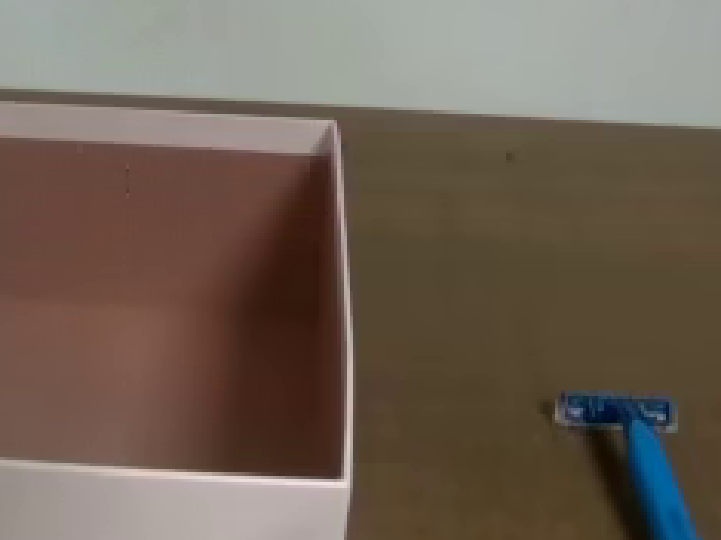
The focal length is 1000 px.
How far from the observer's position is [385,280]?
0.465 meters

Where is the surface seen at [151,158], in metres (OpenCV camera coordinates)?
(-0.082, -0.044, 0.381)

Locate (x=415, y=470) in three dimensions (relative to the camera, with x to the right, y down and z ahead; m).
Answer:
(0.018, 0.070, 0.361)

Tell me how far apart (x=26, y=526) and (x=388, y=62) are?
44.7 cm

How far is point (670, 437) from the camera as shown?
39.2 centimetres

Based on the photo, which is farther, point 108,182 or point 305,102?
point 305,102

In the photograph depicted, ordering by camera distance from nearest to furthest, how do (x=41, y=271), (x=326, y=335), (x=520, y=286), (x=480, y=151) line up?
(x=326, y=335)
(x=41, y=271)
(x=520, y=286)
(x=480, y=151)

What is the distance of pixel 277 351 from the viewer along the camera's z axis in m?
0.408

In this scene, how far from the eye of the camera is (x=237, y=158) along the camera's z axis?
0.383 meters

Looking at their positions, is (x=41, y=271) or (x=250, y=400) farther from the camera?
(x=41, y=271)

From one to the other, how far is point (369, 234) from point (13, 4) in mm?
276

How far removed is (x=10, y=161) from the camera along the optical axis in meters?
0.379

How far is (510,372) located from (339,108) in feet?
0.877

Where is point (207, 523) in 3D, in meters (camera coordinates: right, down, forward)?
(-0.034, 0.056, 0.222)

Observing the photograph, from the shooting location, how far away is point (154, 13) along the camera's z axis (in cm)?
59.3

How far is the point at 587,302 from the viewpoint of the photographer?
0.465m

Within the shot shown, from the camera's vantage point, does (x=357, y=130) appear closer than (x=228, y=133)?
No

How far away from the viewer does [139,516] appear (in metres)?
0.220

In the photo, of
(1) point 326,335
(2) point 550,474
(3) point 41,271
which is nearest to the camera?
(1) point 326,335

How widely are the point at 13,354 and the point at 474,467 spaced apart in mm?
182

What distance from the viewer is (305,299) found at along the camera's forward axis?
0.418m

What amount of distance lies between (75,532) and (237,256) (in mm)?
198

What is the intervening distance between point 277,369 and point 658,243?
220mm
